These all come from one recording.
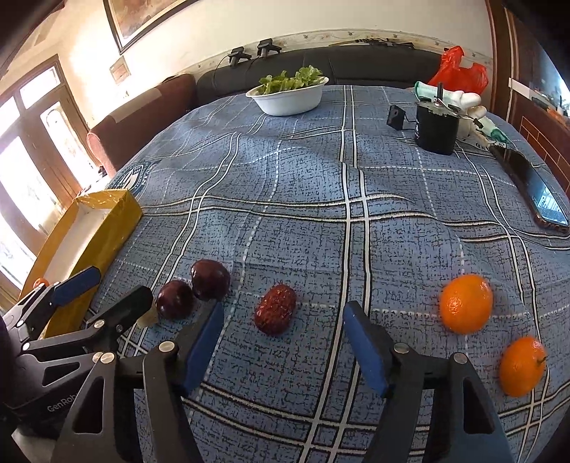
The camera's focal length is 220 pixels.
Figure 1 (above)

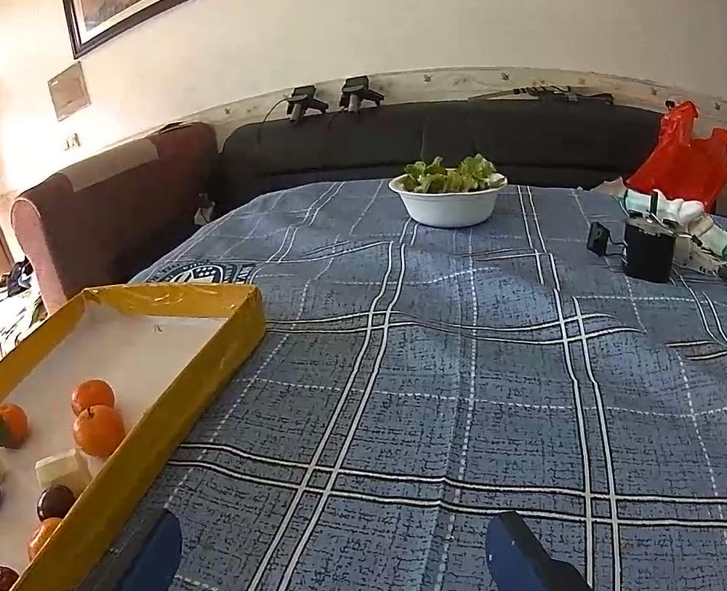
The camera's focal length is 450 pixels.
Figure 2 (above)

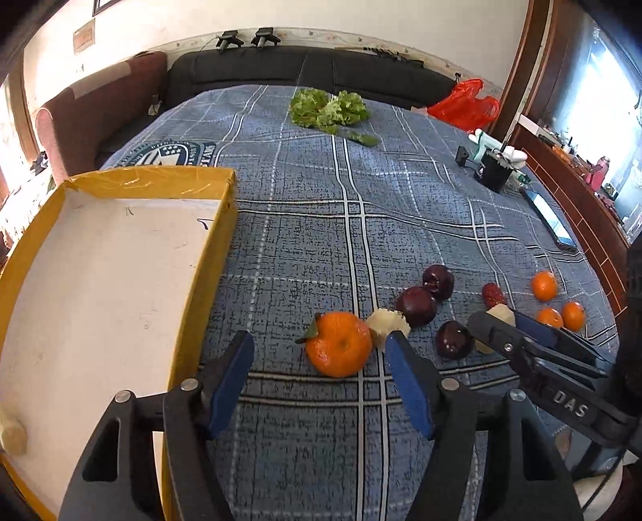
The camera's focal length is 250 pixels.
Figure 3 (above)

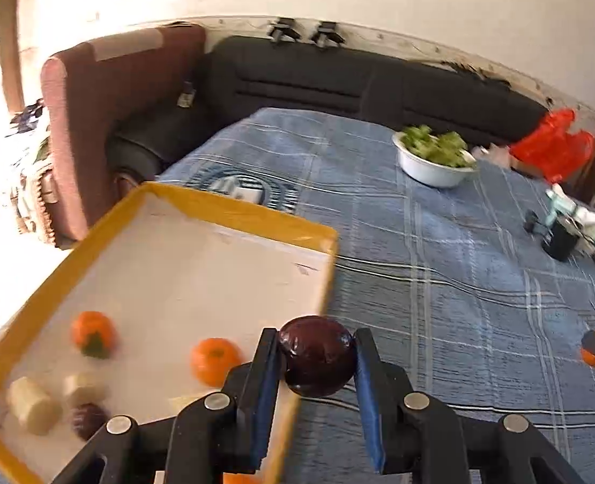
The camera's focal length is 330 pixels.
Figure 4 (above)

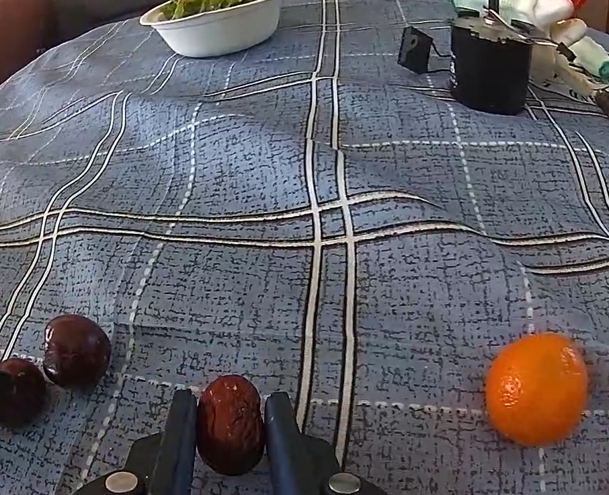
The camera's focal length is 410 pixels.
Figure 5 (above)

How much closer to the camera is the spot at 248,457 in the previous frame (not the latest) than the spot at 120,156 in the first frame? 35.9 inches
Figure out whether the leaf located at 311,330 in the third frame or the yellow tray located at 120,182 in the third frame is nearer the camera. the leaf
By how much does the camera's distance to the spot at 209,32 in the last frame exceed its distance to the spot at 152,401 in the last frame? 7.6 inches
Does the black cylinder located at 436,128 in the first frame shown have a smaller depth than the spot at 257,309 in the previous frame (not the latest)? yes
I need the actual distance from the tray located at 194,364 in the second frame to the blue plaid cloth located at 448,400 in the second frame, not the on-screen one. 6.6 inches
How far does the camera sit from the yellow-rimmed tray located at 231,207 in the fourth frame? 13.6 inches
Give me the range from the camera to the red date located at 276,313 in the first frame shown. 4.7 inches
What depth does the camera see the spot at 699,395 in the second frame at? 9.1 inches
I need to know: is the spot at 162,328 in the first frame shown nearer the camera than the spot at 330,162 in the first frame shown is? yes
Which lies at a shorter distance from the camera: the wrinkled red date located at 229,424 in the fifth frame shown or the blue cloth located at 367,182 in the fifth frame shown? the wrinkled red date
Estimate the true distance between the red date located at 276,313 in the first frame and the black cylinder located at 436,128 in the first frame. 10.0 inches
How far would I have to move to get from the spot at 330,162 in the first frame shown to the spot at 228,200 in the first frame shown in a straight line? 4.0 inches
